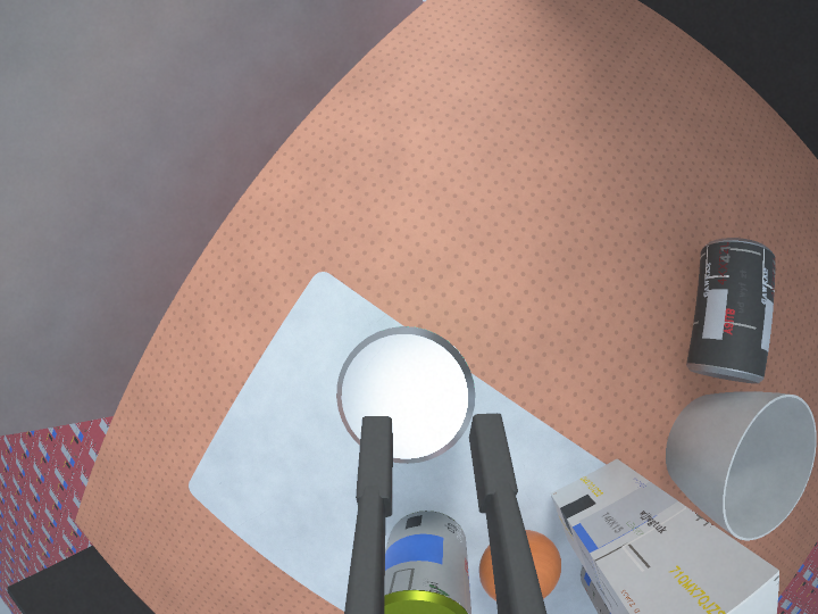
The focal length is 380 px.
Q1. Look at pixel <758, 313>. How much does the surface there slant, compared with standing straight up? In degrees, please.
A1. 85

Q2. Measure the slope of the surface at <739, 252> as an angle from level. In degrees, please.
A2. 41

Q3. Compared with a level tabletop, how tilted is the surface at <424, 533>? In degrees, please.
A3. 90

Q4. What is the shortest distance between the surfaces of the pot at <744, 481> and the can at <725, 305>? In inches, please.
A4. 0.3

